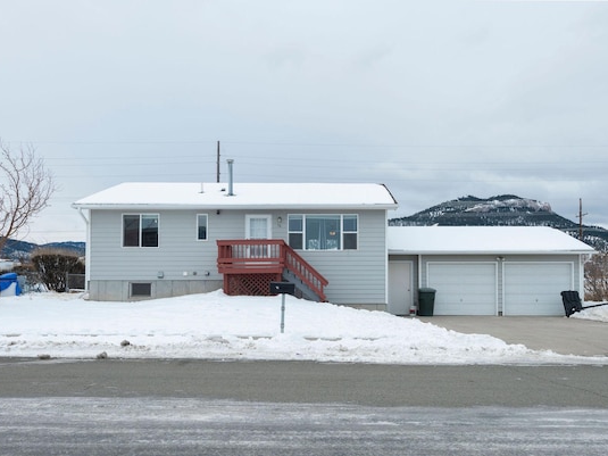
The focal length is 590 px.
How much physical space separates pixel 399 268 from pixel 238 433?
17290mm

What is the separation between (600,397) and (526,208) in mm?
57888

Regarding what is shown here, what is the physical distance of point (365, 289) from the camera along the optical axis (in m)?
21.2

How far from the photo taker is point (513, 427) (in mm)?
6370

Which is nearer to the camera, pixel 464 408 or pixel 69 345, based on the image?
pixel 464 408

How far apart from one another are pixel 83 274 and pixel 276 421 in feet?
91.7

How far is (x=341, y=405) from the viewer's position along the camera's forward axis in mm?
7283

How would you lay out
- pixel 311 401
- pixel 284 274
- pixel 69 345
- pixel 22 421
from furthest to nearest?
1. pixel 284 274
2. pixel 69 345
3. pixel 311 401
4. pixel 22 421

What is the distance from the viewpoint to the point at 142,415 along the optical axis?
661cm

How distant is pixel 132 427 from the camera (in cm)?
610

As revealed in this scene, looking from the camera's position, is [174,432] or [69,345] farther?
[69,345]

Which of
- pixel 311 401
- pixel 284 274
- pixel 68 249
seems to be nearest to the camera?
pixel 311 401

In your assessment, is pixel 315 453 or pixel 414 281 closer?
pixel 315 453

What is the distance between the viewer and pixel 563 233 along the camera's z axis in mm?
24811

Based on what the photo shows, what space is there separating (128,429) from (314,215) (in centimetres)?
1569

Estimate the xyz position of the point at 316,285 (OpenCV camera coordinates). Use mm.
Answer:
(427, 1991, 20292)

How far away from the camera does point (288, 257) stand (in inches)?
791

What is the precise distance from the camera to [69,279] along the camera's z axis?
3055 centimetres

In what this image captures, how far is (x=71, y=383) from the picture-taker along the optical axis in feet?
27.7

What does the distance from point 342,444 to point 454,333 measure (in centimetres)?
938

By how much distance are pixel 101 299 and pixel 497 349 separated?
47.0 ft

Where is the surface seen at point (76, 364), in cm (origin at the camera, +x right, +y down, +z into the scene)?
(-399, 239, 1030)

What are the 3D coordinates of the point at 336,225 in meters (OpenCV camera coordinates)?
(1.19, -0.08, 21.37)
